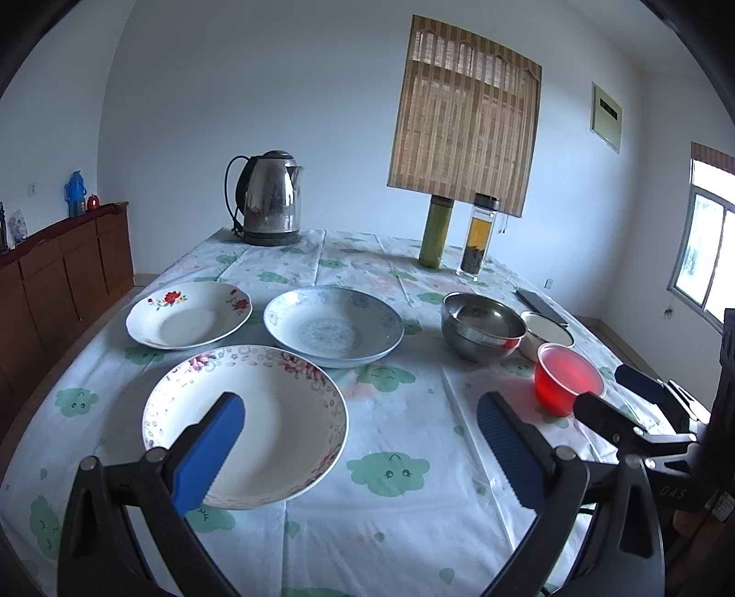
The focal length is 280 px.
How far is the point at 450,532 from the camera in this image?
0.156 m

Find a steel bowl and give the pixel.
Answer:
(483, 326)

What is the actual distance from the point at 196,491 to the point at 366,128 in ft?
6.681

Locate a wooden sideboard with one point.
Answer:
(60,276)

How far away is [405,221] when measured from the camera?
196.3 cm

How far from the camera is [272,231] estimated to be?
675 mm

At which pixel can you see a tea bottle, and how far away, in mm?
[478,237], 630 mm

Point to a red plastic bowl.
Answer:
(568, 379)

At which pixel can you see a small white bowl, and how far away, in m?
[549, 331], 0.412 m

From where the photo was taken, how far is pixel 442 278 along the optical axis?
64.4cm

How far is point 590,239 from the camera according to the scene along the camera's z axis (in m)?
2.062

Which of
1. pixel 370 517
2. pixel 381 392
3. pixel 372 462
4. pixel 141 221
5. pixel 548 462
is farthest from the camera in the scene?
pixel 141 221

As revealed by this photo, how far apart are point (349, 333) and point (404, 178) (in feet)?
5.989

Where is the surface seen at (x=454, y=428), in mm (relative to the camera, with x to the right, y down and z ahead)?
(95, 114, 253)

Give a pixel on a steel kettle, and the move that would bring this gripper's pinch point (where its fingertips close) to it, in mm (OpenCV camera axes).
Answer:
(271, 198), offset (-222, -329, 515)

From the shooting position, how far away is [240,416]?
4.03 inches

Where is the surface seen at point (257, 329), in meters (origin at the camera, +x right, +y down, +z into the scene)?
(-0.133, 0.019, 0.350)

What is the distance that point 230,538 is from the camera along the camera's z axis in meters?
0.130

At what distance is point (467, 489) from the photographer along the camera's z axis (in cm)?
19.0

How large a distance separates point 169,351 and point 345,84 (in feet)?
6.482

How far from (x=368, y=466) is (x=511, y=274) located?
80.4cm

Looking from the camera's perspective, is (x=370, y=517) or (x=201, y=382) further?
(x=201, y=382)

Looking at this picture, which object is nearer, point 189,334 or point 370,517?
point 370,517
